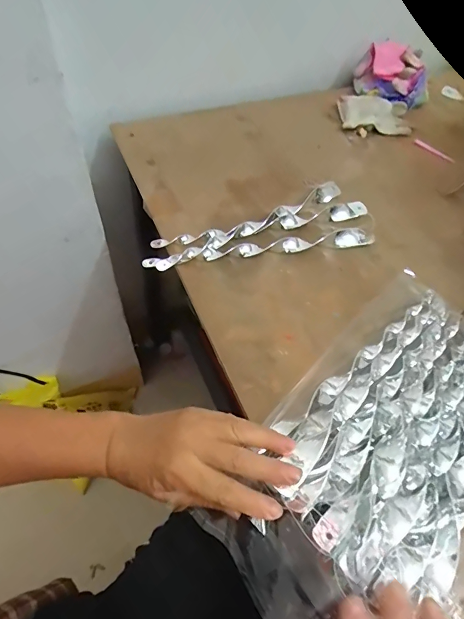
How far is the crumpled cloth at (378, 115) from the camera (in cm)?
69.7
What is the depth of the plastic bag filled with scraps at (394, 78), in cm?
72.7
